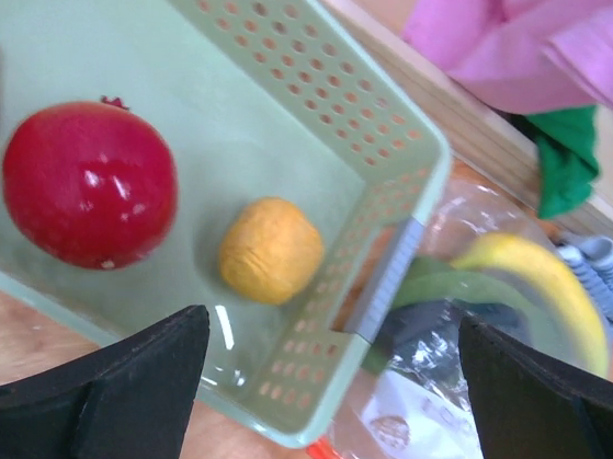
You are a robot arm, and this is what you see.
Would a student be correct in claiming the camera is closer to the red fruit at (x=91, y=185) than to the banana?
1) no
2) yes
2
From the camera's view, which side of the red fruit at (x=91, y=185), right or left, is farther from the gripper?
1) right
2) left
2
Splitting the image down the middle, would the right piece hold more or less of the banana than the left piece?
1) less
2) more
2
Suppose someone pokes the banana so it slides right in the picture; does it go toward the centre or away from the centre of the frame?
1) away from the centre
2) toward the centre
1
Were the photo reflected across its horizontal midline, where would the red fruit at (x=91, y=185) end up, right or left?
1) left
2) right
1
